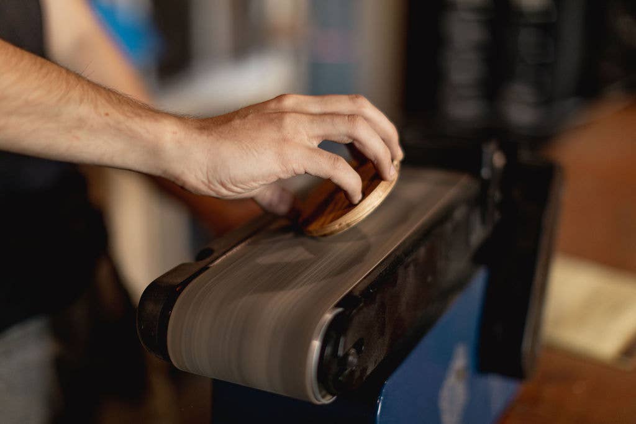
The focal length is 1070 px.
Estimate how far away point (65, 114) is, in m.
0.816
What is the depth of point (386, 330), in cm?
86.2
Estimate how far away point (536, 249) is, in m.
1.069
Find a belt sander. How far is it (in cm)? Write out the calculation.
Position in the image: (356, 283)
Endpoints: (150, 349), (548, 222)
Size in the image = sqrt((548 - 150)**2 + (349 - 222)**2) = 418 px
True size ~ 34.7 cm
Depth = focal length * true size / size in the image = 1070 * 34.7 / 418 = 88.8 cm
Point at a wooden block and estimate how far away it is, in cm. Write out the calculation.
Position in the image: (337, 205)
Endpoints: (300, 227), (398, 171)
Size in the image = sqrt((398 - 300)**2 + (227 - 171)**2) = 113 px
True size ~ 9.9 cm
Depth = focal length * true size / size in the image = 1070 * 9.9 / 113 = 93.7 cm
